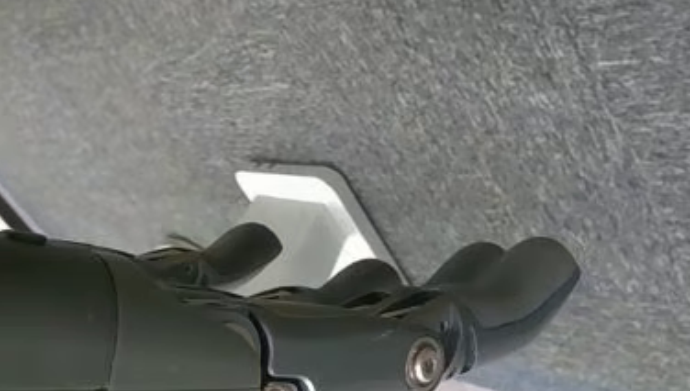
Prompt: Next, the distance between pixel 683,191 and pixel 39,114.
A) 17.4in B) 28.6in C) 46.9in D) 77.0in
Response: D

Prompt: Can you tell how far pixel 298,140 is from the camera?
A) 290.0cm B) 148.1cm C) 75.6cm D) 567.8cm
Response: B

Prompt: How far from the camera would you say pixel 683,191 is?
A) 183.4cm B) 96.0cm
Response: B

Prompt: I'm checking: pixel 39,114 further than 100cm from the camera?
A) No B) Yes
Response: B

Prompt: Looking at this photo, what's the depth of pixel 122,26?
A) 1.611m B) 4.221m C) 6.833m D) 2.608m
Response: A

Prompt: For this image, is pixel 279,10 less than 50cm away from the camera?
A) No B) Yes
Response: A

